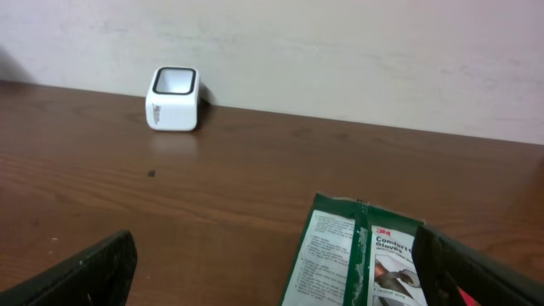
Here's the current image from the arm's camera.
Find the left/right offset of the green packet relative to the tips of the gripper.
8.1 cm right
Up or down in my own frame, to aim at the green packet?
down
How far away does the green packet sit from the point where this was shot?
26.7 cm
